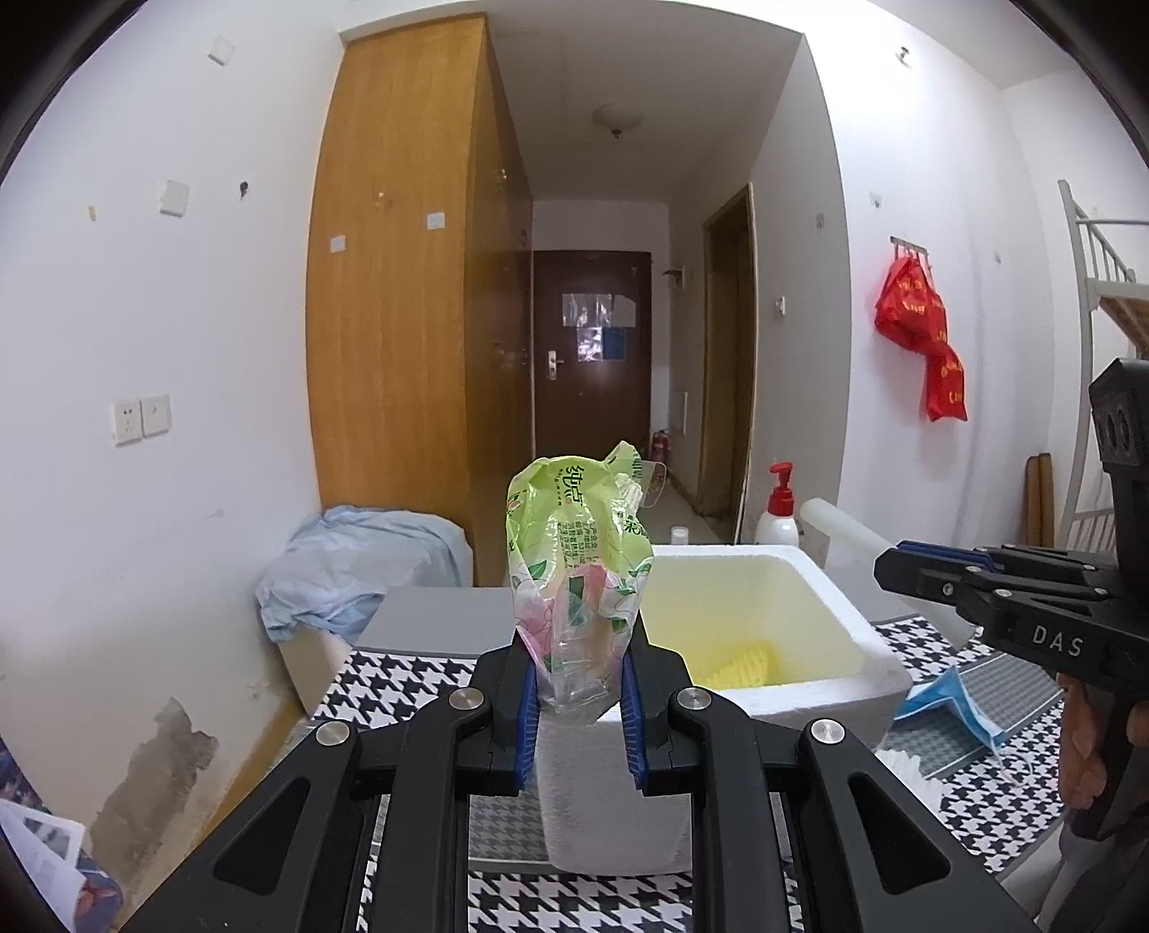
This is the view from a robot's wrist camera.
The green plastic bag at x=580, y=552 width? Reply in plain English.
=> Somewhere near 3.3 cm.
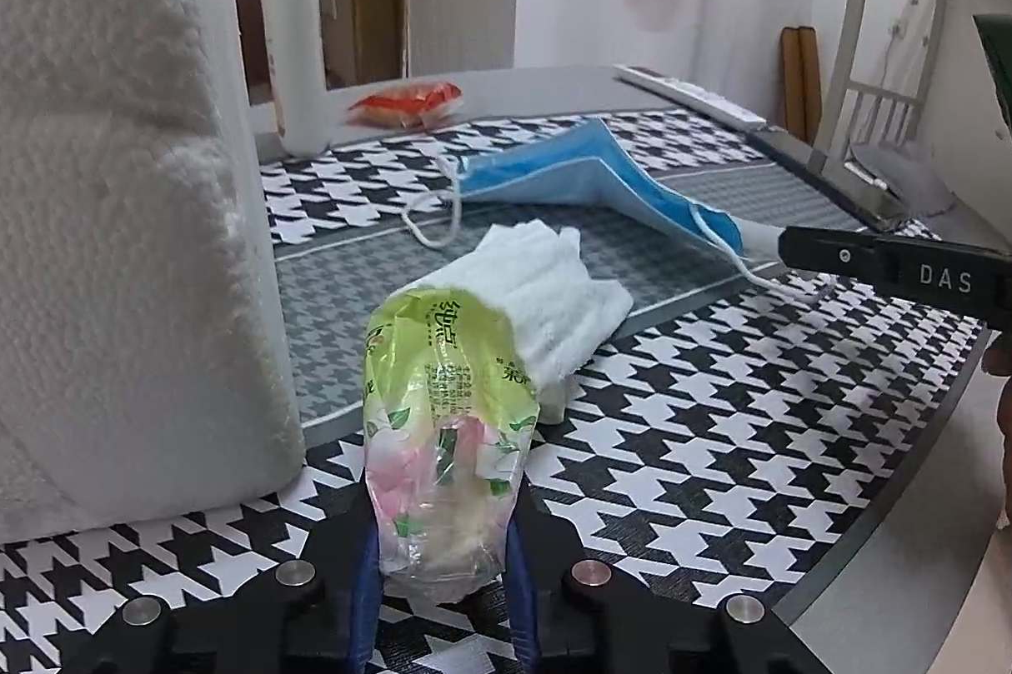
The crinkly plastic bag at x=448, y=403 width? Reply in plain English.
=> Somewhere near 3.5 cm.
